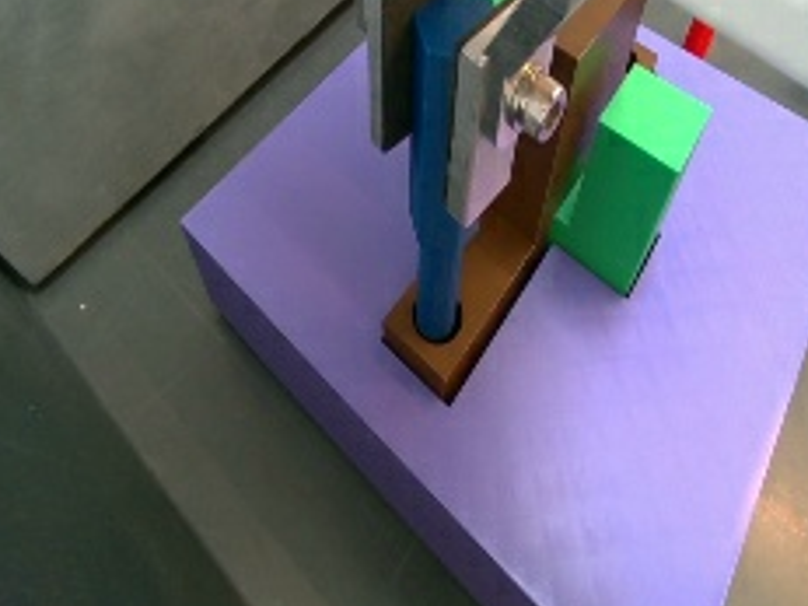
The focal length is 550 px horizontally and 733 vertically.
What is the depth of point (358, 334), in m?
0.22
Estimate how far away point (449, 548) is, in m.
0.21
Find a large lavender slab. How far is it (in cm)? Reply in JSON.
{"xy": [596, 481], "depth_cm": 19.0}
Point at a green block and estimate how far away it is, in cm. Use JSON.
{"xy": [645, 141], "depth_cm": 18.7}
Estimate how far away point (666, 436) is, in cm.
19.7
